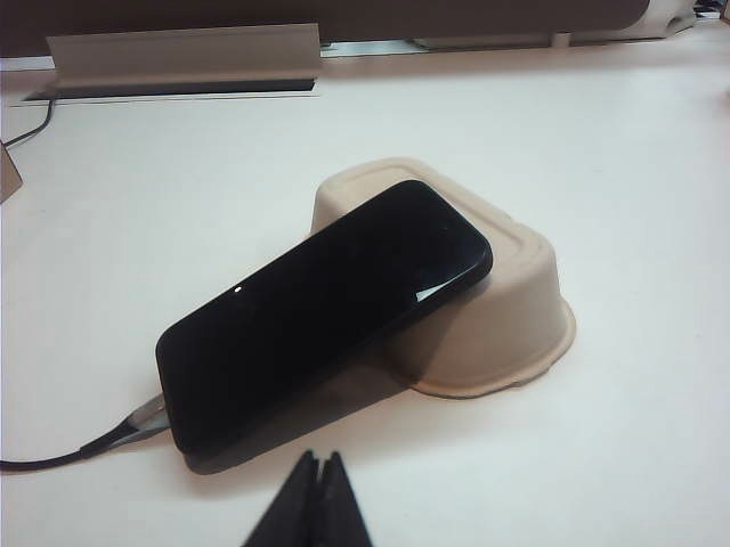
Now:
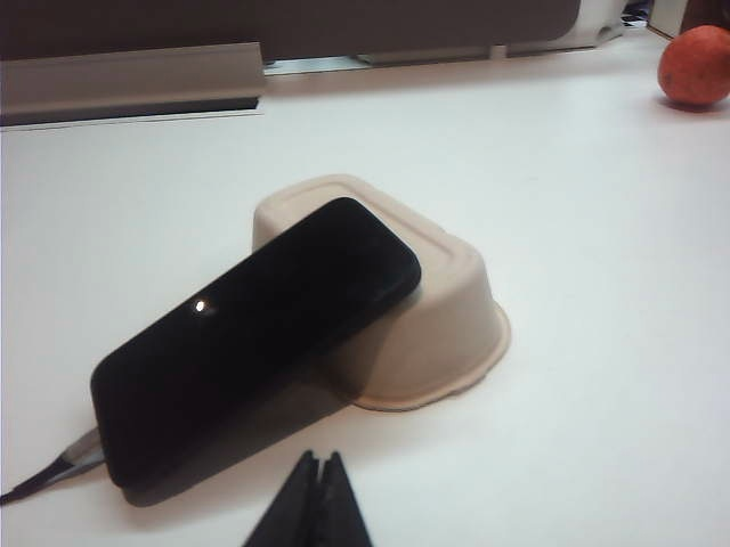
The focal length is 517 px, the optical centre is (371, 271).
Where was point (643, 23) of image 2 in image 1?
[716, 14]
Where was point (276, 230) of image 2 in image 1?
[339, 211]
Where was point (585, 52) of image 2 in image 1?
[654, 43]
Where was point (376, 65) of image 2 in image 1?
[433, 50]
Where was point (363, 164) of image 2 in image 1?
[419, 149]
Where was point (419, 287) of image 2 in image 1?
[489, 274]
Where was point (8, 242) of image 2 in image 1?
[73, 211]
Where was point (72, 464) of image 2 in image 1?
[136, 428]
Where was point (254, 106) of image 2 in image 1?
[310, 88]
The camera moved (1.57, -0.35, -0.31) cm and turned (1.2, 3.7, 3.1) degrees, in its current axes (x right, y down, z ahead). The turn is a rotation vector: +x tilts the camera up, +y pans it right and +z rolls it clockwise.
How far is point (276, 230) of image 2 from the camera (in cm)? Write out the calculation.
In image 1: (339, 211)
Lens distortion: small
Without the rotation = (339, 211) rotated by (-1.2, -3.7, -3.1) degrees = (302, 224)
Parallax in x = 302 - 276 = 26 px
Pixels from centre = 302 - 371 = -69 px
Depth = (focal length * move right - pixels from centre * move ahead) / parallax = (517 * 1.57 - (-69) * (-0.31)) / 26 = (811.69 - 21.39) / 26 = 790.3 / 26 = 30.4 cm
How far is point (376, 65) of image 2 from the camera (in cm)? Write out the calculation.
In image 1: (433, 50)
Lens distortion: small
Without the rotation = (433, 50) rotated by (-1.2, -3.7, -3.1) degrees = (387, 62)
Parallax in x = 387 - 376 = 11 px
Pixels from centre = 387 - 371 = 16 px
Depth = (focal length * move right - pixels from centre * move ahead) / parallax = (517 * 1.57 - 16 * (-0.31)) / 11 = (811.69 - (-4.96)) / 11 = 816.65 / 11 = 74.2 cm
